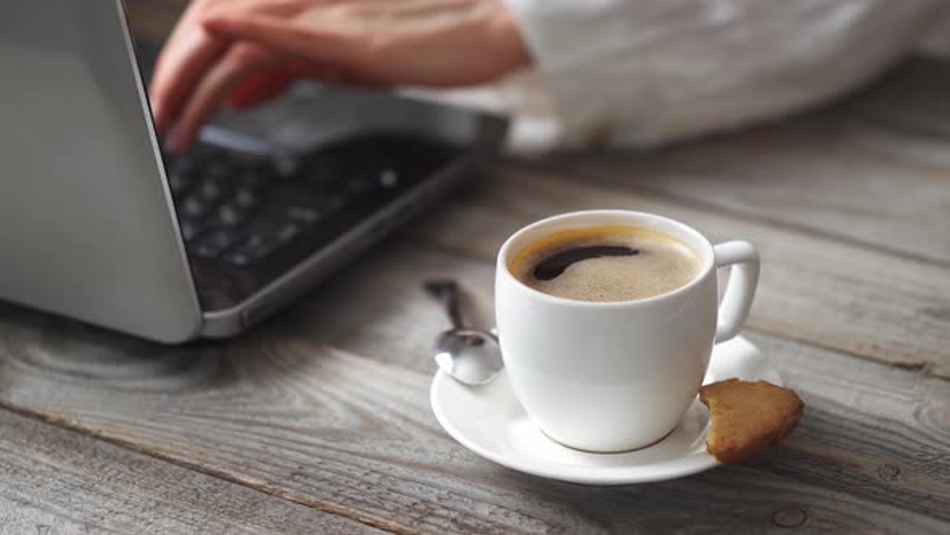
From end to end, how long is the coffee crema?
Answer:
77mm
I need the width of the white ceramic cup at pixel 617,339.
Answer:
92mm
How far should the jaws open to grab the spoon bowl?
Answer:
31mm
Looking at the picture, what's the actual width of the cookie?
Answer:
37mm
Let me know the depth of the cookie.
Answer:
653mm
What's the biggest dimension of the white saucer?
Answer:
132mm
Which of the two, the white ceramic cup at pixel 617,339 or the laptop keyboard at pixel 285,205, is further from the camera?
Answer:
The laptop keyboard
Any idea how far the cookie at pixel 747,418 is from the white ceramic cup at pixel 617,339?
Answer:
65mm
